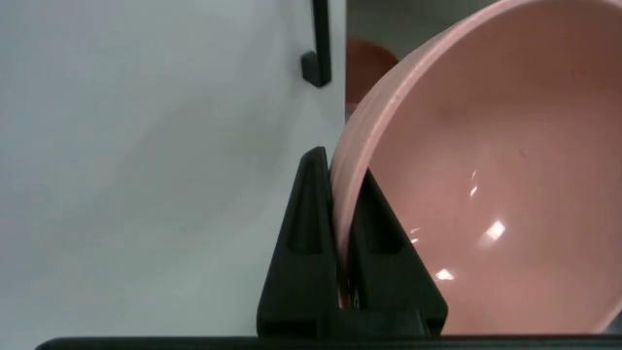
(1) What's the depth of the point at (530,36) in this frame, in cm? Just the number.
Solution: 12.5
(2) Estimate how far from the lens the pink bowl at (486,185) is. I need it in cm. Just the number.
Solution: 18.0
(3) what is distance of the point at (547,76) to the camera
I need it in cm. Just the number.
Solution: 14.4
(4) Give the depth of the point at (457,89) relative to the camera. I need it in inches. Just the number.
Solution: 5.7
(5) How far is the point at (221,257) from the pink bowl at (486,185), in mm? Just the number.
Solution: 223
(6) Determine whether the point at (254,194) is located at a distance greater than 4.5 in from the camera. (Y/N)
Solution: Y
